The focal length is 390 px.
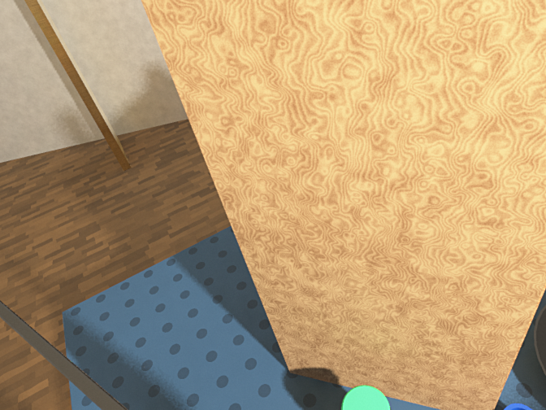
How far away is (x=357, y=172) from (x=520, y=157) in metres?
0.112

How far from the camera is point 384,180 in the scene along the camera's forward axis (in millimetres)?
304

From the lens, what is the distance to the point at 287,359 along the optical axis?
0.605 m

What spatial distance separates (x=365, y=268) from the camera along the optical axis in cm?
38.8

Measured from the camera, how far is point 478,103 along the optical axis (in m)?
0.238

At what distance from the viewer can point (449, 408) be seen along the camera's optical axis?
0.538 m

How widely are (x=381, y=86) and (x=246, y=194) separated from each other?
6.60 inches

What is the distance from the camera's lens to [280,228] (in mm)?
389

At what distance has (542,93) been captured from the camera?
22.1 centimetres

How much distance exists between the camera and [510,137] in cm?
24.5

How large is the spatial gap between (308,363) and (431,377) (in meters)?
0.179

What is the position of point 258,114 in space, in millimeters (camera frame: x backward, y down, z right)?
(-303, -70, -11)

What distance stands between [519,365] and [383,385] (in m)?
0.210

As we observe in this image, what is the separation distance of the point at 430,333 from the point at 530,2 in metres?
0.342

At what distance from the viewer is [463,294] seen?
0.365m

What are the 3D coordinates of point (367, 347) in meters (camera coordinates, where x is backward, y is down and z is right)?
(-0.496, 0.183, 0.122)

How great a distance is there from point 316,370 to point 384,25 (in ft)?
1.696

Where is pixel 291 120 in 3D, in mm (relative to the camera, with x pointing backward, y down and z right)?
(-296, -64, 14)
